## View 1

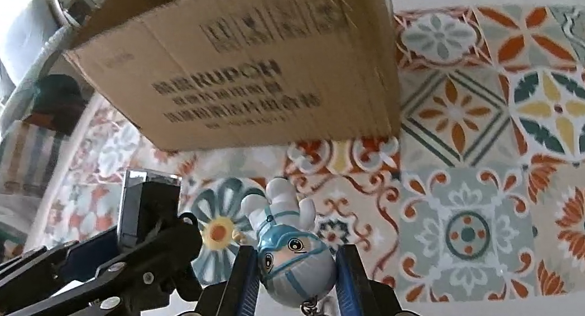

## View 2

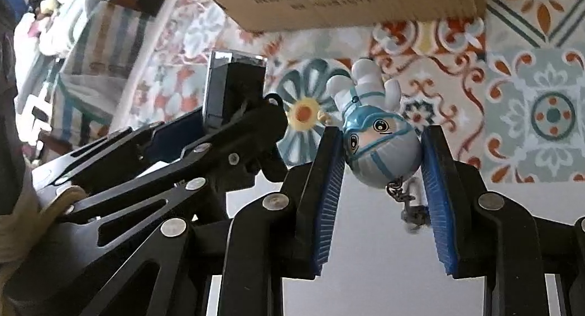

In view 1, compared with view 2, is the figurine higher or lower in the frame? lower
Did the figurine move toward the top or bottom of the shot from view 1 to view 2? top
